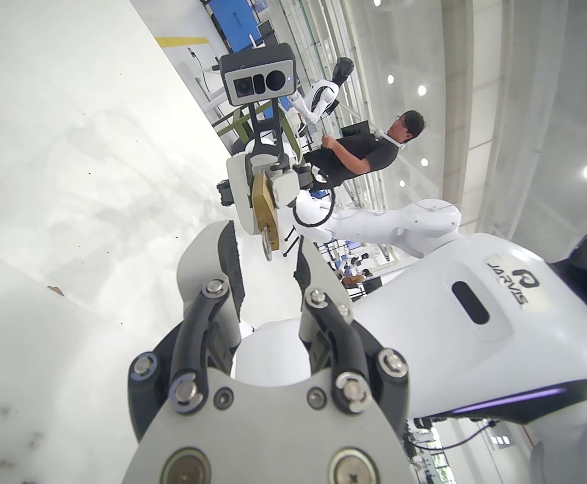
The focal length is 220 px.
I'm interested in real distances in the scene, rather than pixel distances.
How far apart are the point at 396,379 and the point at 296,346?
392mm

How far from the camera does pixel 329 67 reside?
467.2 cm

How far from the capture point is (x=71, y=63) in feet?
0.75

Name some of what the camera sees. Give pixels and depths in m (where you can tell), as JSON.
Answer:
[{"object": "silver key", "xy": [267, 246]}, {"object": "brass padlock", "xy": [263, 202], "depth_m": 0.134}]

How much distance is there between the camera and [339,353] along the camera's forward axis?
0.07 meters

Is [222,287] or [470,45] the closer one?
[222,287]

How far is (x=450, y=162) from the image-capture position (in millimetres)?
3996

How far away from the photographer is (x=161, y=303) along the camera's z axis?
242 millimetres

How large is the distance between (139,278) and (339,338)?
0.23 metres

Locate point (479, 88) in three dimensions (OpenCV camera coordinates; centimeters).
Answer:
(275.7, -214.0, 273.5)

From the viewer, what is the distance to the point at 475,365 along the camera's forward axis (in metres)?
0.28

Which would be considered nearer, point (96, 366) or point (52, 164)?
point (96, 366)

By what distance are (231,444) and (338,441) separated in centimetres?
2.5

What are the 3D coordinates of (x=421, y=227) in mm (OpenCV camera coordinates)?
(328, -41, 490)

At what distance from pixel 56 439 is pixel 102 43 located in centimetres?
46.9

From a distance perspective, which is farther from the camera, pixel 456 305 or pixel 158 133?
pixel 158 133

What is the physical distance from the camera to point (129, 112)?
0.30m

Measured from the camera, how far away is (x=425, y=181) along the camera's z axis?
4760 millimetres
